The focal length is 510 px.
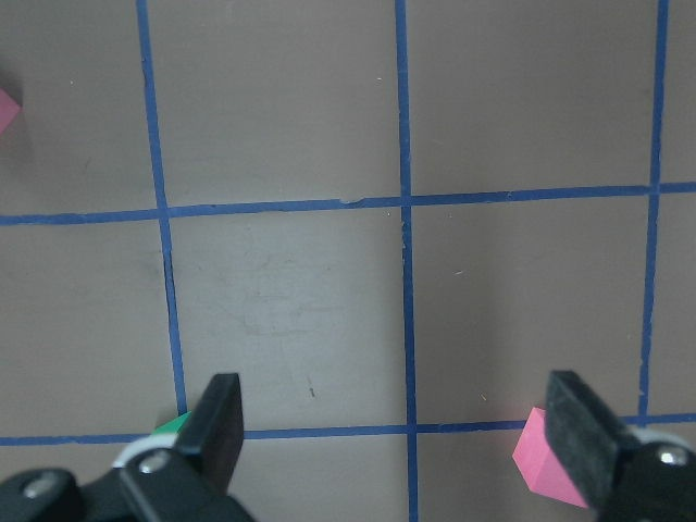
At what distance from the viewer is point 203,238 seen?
1.650 feet

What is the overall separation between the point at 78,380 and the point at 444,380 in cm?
37.9

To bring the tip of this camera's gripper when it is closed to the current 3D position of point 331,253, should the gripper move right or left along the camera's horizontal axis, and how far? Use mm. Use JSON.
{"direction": "left", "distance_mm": 37}

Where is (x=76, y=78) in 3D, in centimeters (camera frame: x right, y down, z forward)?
(-26.5, -17.1, 48.0)

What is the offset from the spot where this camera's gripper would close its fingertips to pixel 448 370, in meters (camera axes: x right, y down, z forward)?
(0.082, 0.075, 0.361)

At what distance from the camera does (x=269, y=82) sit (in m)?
0.479

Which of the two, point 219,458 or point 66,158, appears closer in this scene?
point 219,458

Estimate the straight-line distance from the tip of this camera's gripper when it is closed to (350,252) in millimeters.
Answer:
347

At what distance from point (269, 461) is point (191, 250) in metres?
0.237

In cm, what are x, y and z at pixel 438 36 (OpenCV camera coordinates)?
(7.6, -20.6, 47.0)

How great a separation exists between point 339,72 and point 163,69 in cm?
16.6

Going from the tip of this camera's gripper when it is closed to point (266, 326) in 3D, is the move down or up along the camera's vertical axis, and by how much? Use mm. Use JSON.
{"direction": "down", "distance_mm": 30}

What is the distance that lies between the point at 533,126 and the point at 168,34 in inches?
13.91

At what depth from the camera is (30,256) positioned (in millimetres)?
508

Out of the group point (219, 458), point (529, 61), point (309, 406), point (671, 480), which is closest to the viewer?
point (671, 480)

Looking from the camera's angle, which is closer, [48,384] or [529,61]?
[529,61]

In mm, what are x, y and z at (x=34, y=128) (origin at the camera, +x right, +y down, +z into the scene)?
(-311, -126, 488)

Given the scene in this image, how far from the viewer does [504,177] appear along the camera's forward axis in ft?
1.605

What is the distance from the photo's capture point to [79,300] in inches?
20.25

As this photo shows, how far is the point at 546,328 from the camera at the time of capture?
512 mm

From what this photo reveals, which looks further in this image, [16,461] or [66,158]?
[16,461]

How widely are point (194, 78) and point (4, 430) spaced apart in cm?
42.0

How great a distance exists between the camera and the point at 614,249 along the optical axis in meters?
0.498

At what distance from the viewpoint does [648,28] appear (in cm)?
46.6

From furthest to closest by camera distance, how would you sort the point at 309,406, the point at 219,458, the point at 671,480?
the point at 309,406 > the point at 219,458 > the point at 671,480

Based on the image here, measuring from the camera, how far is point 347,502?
54.5 cm

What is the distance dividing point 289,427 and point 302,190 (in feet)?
0.810
